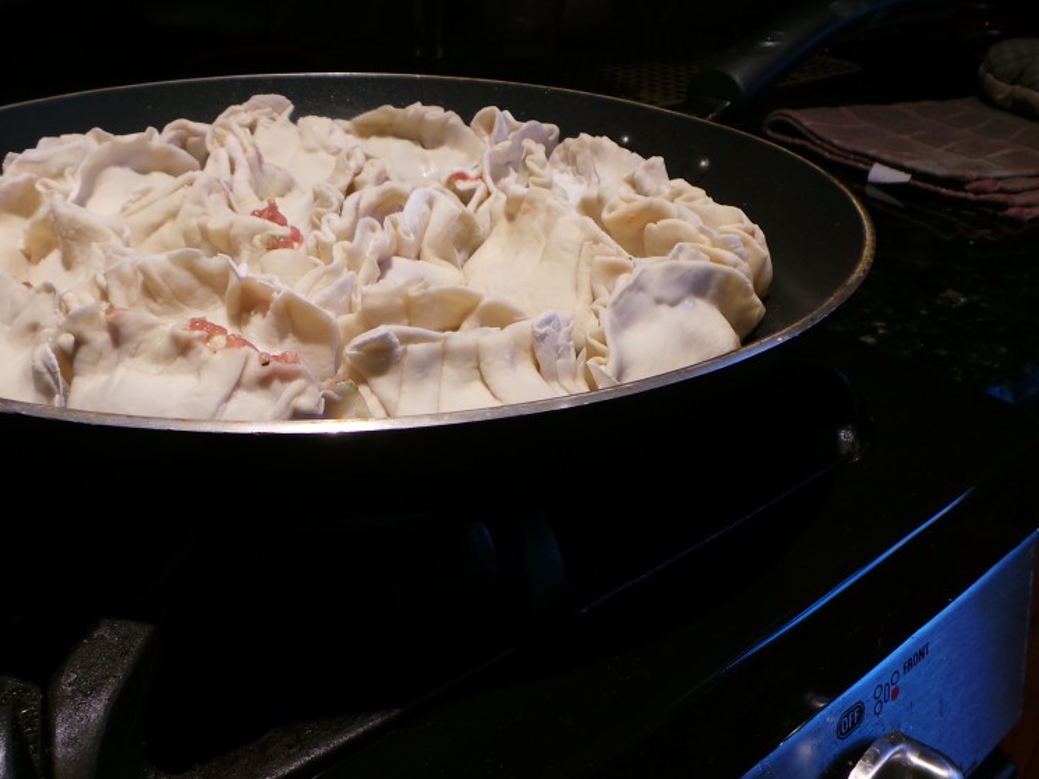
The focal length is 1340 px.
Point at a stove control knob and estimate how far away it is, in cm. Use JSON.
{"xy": [904, 761], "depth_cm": 54.8}
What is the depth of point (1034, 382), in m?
0.737
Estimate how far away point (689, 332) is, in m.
0.604
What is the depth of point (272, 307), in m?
0.581
